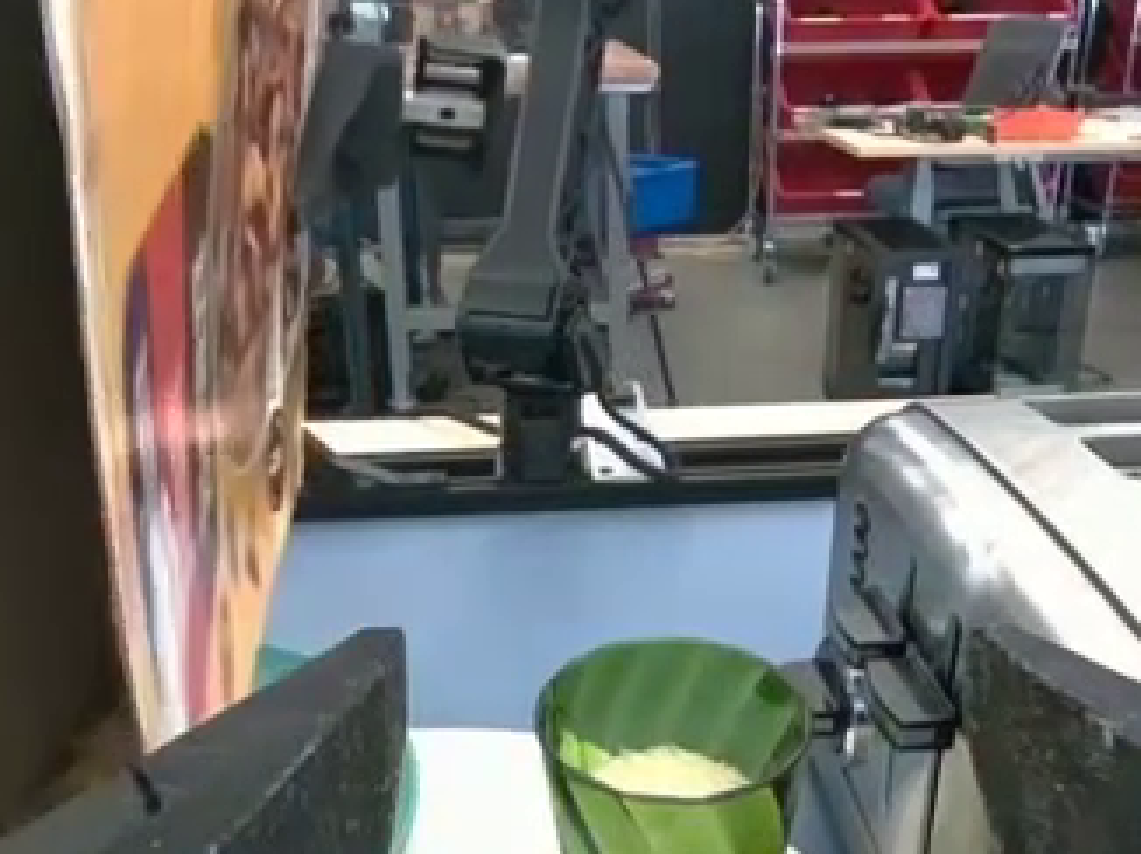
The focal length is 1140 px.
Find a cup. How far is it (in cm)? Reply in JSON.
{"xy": [673, 715], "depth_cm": 40.4}
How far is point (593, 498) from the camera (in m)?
0.758
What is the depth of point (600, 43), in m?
0.724
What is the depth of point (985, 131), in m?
3.015
